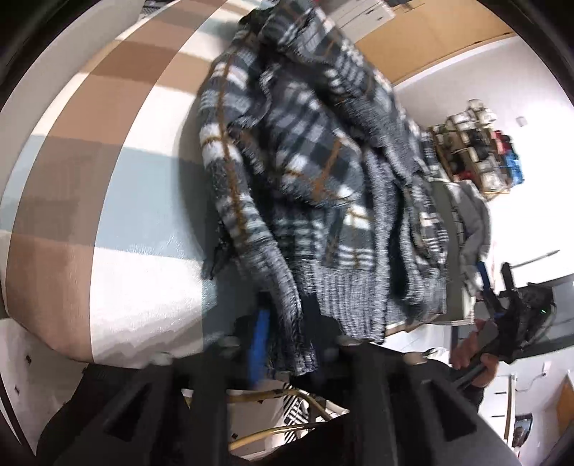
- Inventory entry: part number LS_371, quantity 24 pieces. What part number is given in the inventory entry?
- The part number is LS_371.
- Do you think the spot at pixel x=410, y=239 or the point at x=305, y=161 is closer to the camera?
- In this photo, of the spot at pixel x=410, y=239 and the point at x=305, y=161, the one closer to the camera is the point at x=305, y=161.
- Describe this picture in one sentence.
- A dark plaid garment lies crumpled on a striped surface, with blurry black gripper parts in the foreground and a cluttered room on the right.
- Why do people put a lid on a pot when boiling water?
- A lid keeps the heat in, so the water boils faster.
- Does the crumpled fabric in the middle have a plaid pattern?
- Yes, it has a plaid pattern.
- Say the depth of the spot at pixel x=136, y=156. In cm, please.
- In this image, the depth of the spot at pixel x=136, y=156 is roughly 10.5 cm.
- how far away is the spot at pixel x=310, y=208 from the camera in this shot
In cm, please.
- Looking through the camera, the spot at pixel x=310, y=208 is about 15.2 cm away.
